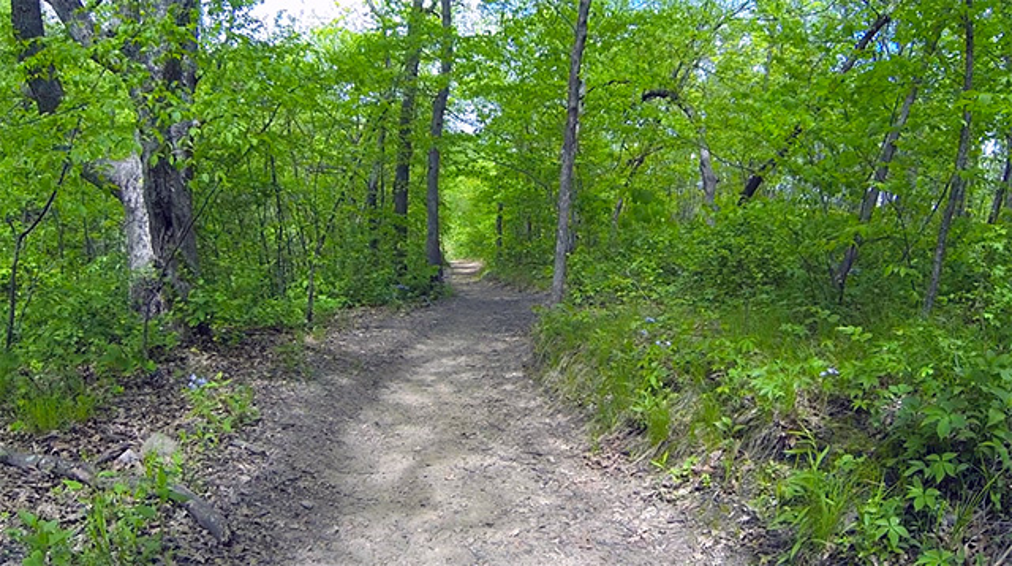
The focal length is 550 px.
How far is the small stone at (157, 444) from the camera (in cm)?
422.3
